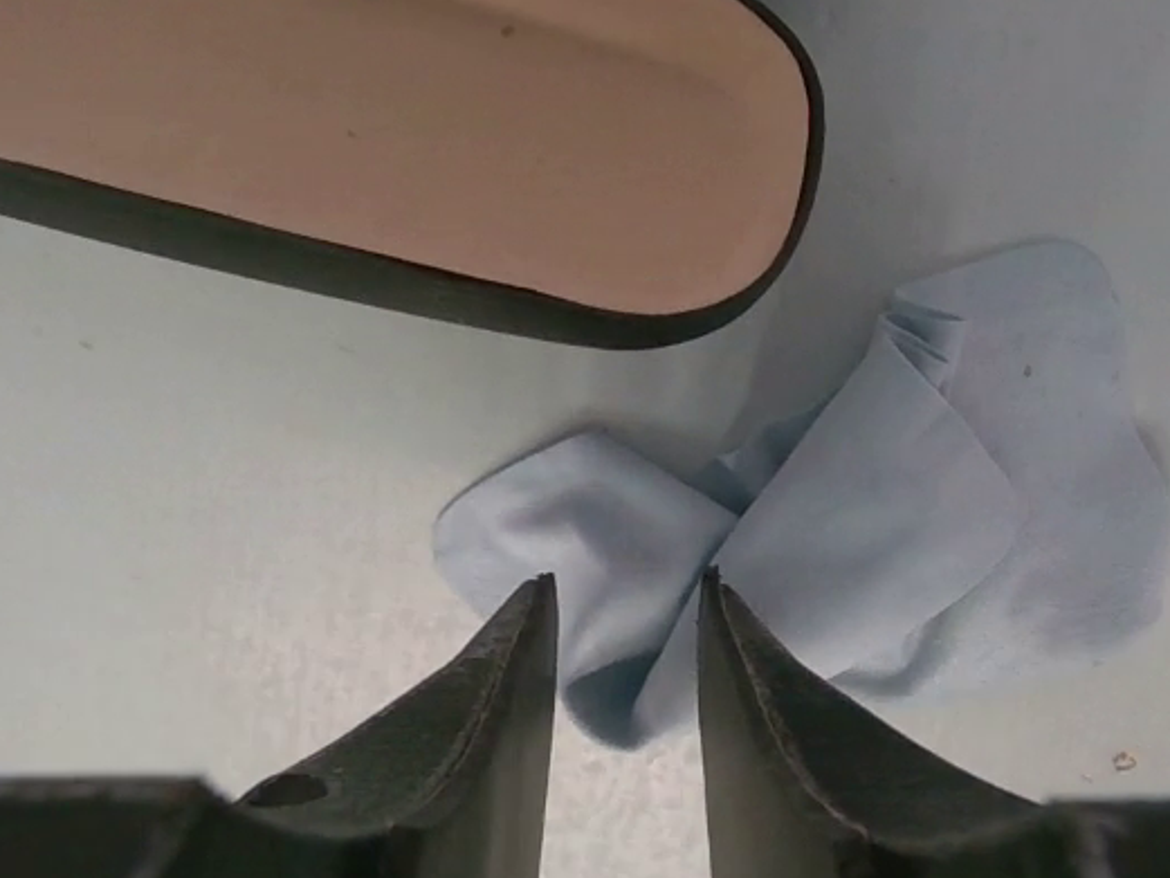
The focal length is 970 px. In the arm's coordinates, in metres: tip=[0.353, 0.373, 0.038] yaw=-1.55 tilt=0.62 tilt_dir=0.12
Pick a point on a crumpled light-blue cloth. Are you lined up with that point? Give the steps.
Crumpled light-blue cloth: pixel (933, 474)
Where the gripper would land if lowered vertically: (633, 562)
Offset right in the image ~ 0.048 m
Offset up in the image ~ 0.018 m
Image right, in the arm's axes = (cos(yaw), sin(yaw)) = (cos(-1.55), sin(-1.55)) = (0.021, -1.000)
Image up, in the arm's axes = (-sin(yaw), cos(yaw)) = (1.000, 0.021)
Move = offset right * image right + offset up * image up = 0.048 * (0.021, -1.000) + 0.018 * (1.000, 0.021) = (0.019, -0.048) m
Goal = tip + move = (0.353, 0.373) + (0.019, -0.048) = (0.372, 0.325) m
Distance to move = sqrt(0.019**2 + (-0.048)**2) = 0.052 m
Lined up (within 0.02 m)? 0.052 >= 0.02, so no
